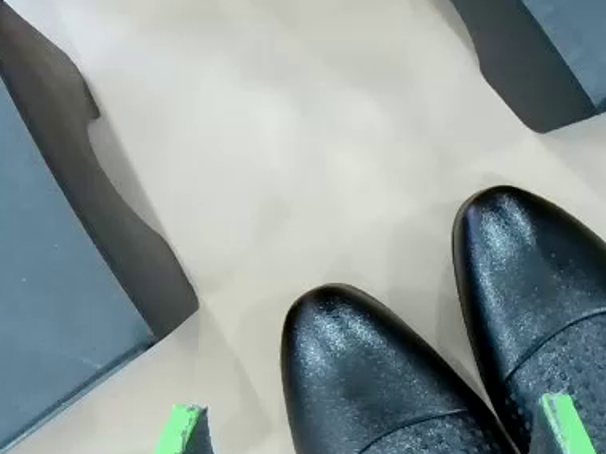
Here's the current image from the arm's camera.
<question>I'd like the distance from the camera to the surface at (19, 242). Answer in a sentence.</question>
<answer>The camera sees the surface at (19, 242) at a depth of 0.209 m.</answer>
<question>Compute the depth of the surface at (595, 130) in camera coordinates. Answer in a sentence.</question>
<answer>In this image, the depth of the surface at (595, 130) is roughly 0.240 m.</answer>
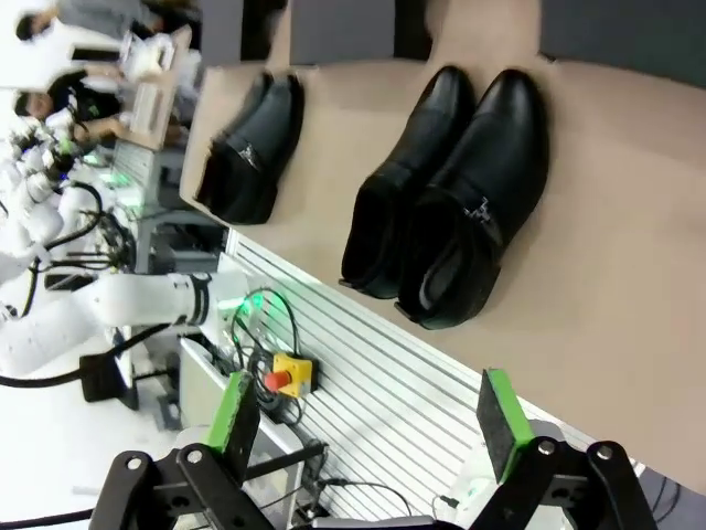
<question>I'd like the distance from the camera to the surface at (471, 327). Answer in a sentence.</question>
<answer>The camera sees the surface at (471, 327) at a depth of 0.417 m.</answer>
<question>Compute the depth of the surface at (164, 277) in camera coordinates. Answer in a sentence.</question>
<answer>In this image, the depth of the surface at (164, 277) is roughly 0.847 m.</answer>
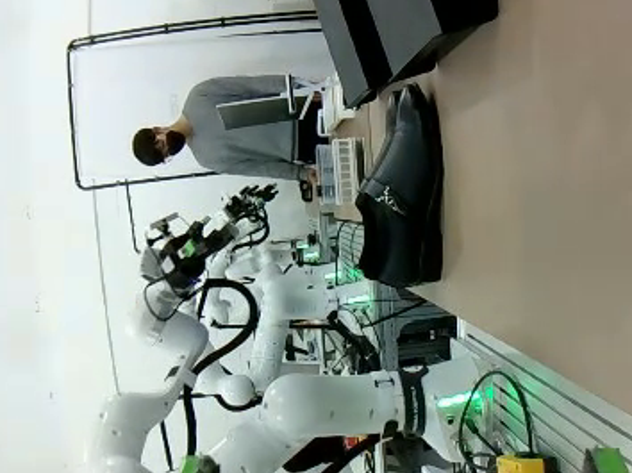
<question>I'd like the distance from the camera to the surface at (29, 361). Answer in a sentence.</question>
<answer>The camera sees the surface at (29, 361) at a depth of 4.526 m.</answer>
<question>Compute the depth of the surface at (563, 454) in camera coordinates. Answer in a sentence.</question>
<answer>In this image, the depth of the surface at (563, 454) is roughly 0.801 m.</answer>
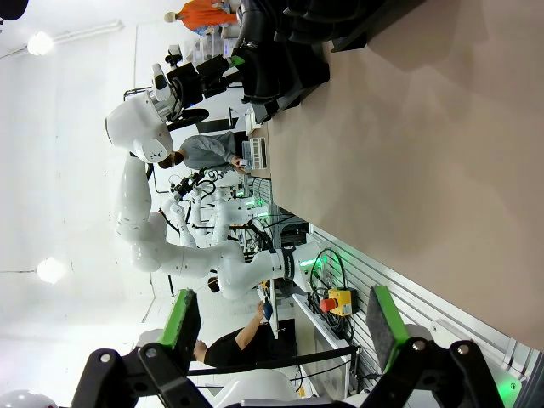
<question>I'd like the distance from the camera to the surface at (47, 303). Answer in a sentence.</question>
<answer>The camera sees the surface at (47, 303) at a depth of 4.053 m.</answer>
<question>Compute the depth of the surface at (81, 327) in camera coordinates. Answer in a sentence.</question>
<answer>In this image, the depth of the surface at (81, 327) is roughly 3.926 m.</answer>
